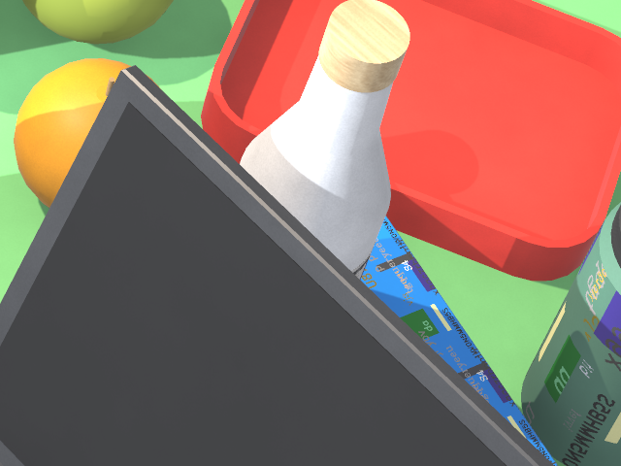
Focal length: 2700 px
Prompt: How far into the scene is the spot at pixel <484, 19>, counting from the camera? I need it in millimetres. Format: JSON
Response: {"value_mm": 1287}

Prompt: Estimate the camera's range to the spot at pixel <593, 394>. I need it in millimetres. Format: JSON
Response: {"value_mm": 1108}

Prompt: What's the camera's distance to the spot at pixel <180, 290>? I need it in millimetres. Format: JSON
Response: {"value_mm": 1000}

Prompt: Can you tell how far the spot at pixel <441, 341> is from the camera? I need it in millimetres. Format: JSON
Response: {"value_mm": 1129}

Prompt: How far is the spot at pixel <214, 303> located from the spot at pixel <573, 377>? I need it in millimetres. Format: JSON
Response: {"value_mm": 190}

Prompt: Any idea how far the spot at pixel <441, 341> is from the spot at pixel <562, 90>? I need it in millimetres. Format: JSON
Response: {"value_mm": 195}

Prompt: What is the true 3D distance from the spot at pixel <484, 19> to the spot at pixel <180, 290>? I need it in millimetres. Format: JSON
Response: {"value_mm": 338}

